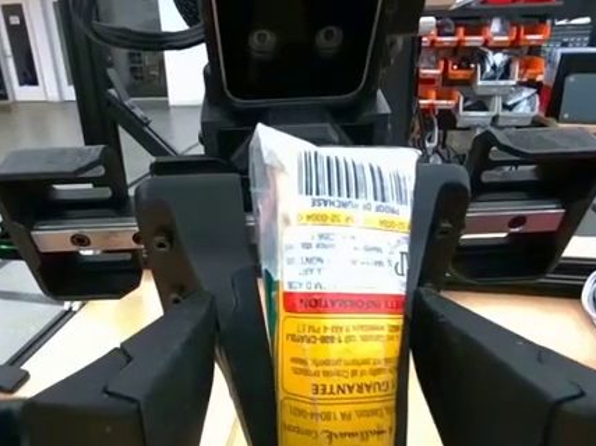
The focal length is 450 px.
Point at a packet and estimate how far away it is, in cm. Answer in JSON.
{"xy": [331, 191], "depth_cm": 8.7}
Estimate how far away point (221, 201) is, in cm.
12.1
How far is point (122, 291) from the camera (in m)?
0.165
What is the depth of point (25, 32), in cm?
506.5
